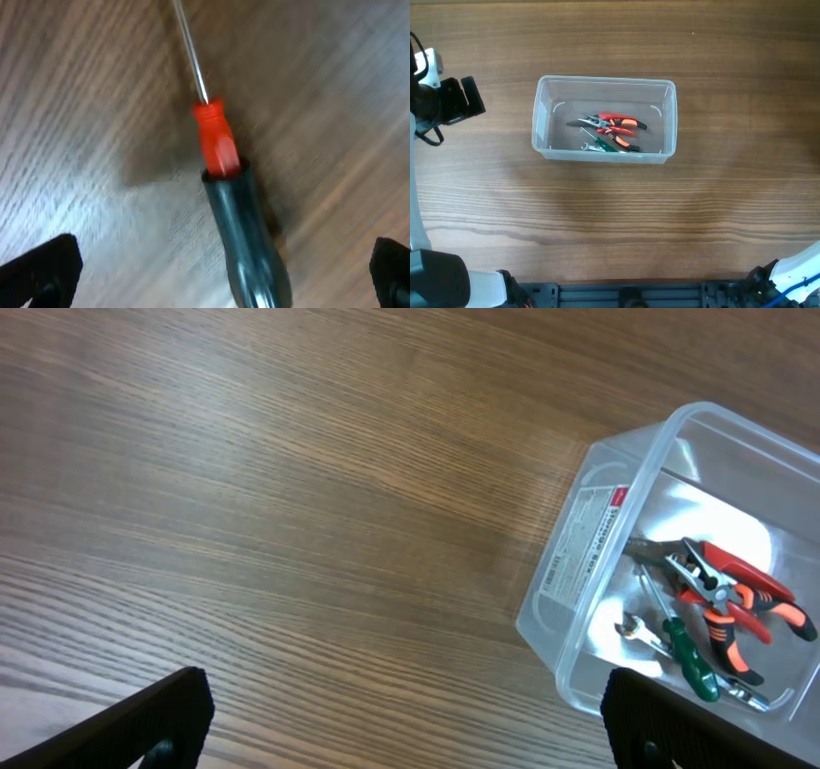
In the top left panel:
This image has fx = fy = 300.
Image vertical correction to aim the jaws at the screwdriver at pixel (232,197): Up
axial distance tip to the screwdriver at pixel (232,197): 0.01 m
